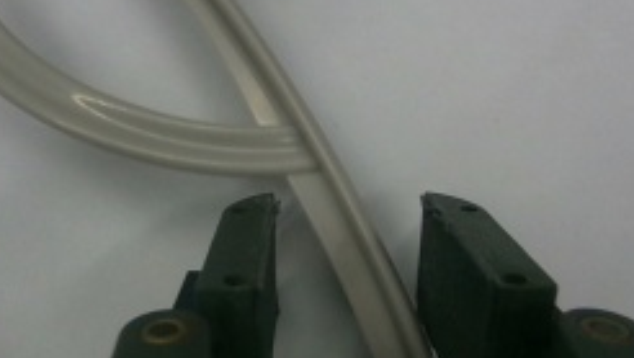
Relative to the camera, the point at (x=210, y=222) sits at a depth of 0.098m.
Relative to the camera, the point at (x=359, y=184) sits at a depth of 0.119m.
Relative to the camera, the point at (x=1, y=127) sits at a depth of 0.102m.
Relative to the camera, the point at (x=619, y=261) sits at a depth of 0.118m.
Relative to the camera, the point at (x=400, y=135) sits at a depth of 0.122m.
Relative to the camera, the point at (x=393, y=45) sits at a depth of 0.128m.
